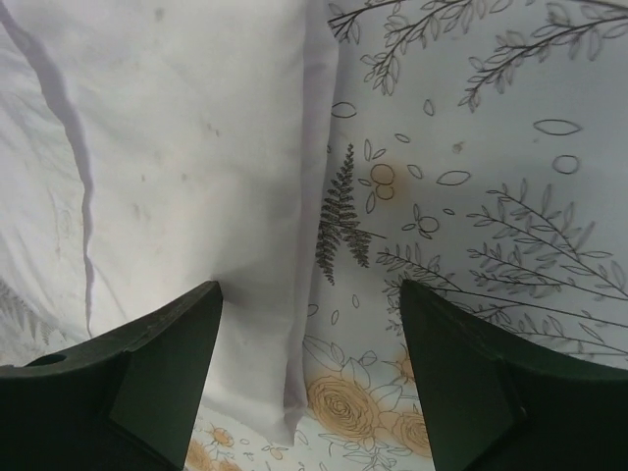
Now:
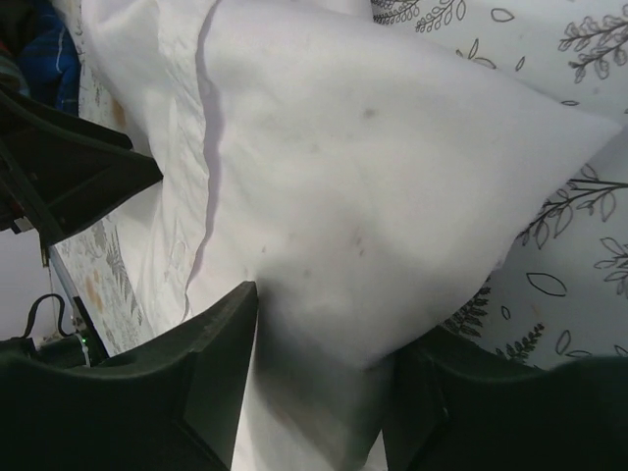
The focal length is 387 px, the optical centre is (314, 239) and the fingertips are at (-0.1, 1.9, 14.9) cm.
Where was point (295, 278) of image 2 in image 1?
[177, 186]
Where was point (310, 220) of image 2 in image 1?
[166, 132]
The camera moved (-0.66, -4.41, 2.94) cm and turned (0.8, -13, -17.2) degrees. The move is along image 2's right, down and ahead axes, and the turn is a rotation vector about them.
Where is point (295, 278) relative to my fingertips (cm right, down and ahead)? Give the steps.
In image 1: (177, 186)
Lens distortion: small
With the camera's turn undone = (177, 186) rotated by (-0.8, 13, 17.2) degrees = (288, 170)
Disparity in y = 170 - 278 = -108 px
Pixels from centre = 170 - 239 = -69 px
Depth = (focal length · move down - pixels from centre · move ahead) / disparity = (387 · (-4.41) - (-69) · 2.94) / (-108) = (-1706.67 - (-202.86)) / (-108) = -1503.81 / (-108) = 13.9 cm
Right of the camera = (x - centre x) · depth / focal length = (295 - 314) · 13.9 / 387 = -0.7 cm
Down from the camera = (y - centre y) · depth / focal length = (278 - 239) · 13.9 / 387 = 1.4 cm
Offset = (right, down, depth) - fingertips = (-0.7, 1.4, 13.9) - (-0.1, 1.9, 14.9) = (-0.6, -0.5, -1.0) cm
Between the fingers? maybe
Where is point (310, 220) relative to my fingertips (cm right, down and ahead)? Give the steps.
In image 1: (166, 132)
Lens distortion: small
With the camera's turn undone = (166, 132) rotated by (-0.8, 13, 17.2) degrees = (294, 118)
Disparity in y = 118 - 220 = -102 px
Pixels from centre = 118 - 239 = -121 px
Depth = (focal length · move down - pixels from centre · move ahead) / disparity = (387 · (-4.41) - (-121) · 2.94) / (-102) = (-1706.67 - (-355.74)) / (-102) = -1350.93 / (-102) = 13.2 cm
Right of the camera = (x - centre x) · depth / focal length = (310 - 314) · 13.2 / 387 = -0.1 cm
Down from the camera = (y - centre y) · depth / focal length = (220 - 239) · 13.2 / 387 = -0.6 cm
Offset = (right, down, depth) - fingertips = (-0.1, -0.6, 13.2) - (-0.1, 1.9, 14.9) = (0.0, -2.5, -1.7) cm
Between the fingers? no
